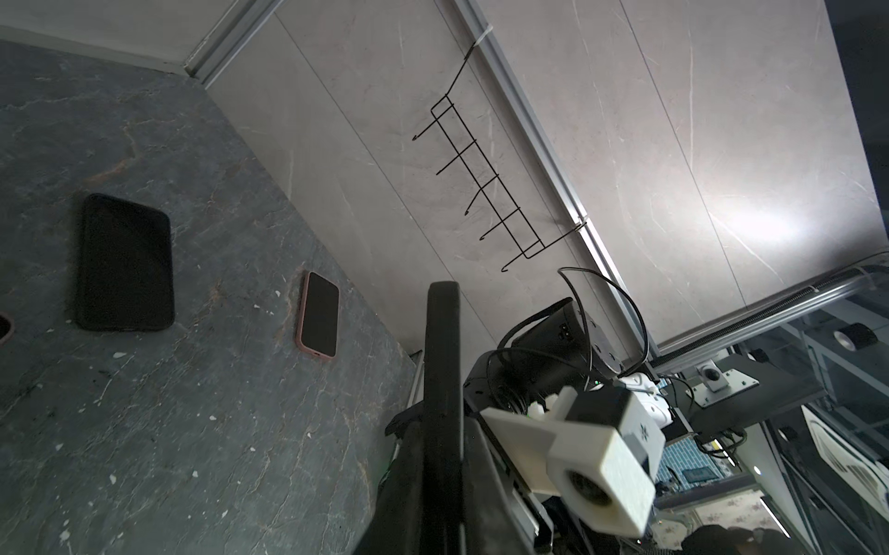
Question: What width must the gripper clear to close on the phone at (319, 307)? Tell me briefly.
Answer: Approximately 7.0 centimeters.

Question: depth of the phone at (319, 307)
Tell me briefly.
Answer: About 55.4 centimeters.

